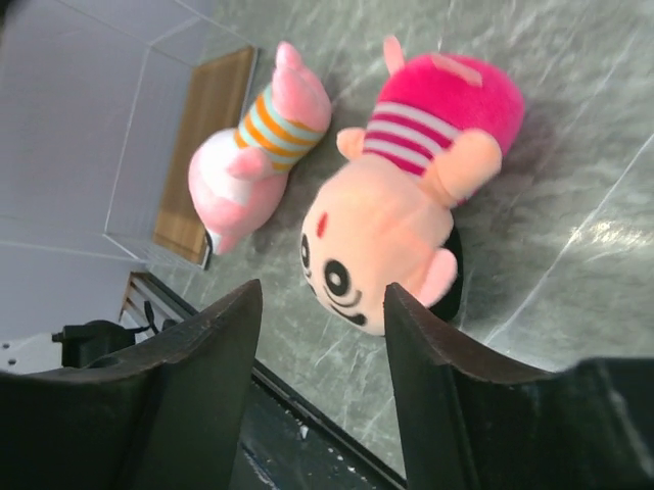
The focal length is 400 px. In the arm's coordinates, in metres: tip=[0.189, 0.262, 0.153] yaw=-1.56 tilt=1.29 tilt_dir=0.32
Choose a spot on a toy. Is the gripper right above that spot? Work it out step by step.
Toy: at (448, 112)
Where the gripper would land: (497, 318)
Gap right in the picture ≈ 0.014 m, after correcting for the viewing angle (in raw pixels, the point is left of the landing spot)
Gap up in the picture ≈ 0.106 m
Picture right, in the arm's axes = (cos(yaw), sin(yaw)) = (cos(-1.56), sin(-1.56)) = (0.011, -1.000)
Picture up, in the arm's axes = (-sin(yaw), cos(yaw)) = (1.000, 0.011)
Move = gap right · picture right + gap up · picture up = 0.014 · (0.011, -1.000) + 0.106 · (1.000, 0.011) = (0.106, -0.013) m
Goal = tip + move = (0.189, 0.262) + (0.106, -0.013) = (0.295, 0.249) m
Length of the move = √(0.106² + (-0.013)²) = 0.107 m
Lined up (within 0.02 m)? 0.107 ≥ 0.02, so no
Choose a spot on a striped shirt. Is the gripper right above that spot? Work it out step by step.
Striped shirt: at (287, 140)
Where the gripper would land: (497, 318)
Gap right in the picture ≈ -0.141 m
Gap up in the picture ≈ 0.156 m
Picture right, in the arm's axes = (cos(yaw), sin(yaw)) = (cos(-1.56), sin(-1.56)) = (0.011, -1.000)
Picture up, in the arm's axes = (-sin(yaw), cos(yaw)) = (1.000, 0.011)
Move = gap right · picture right + gap up · picture up = -0.141 · (0.011, -1.000) + 0.156 · (1.000, 0.011) = (0.154, 0.143) m
Goal = tip + move = (0.189, 0.262) + (0.154, 0.143) = (0.343, 0.405) m
Length of the move = √(0.154² + 0.143²) = 0.210 m
Lined up (within 0.02 m)? 0.210 ≥ 0.02, so no
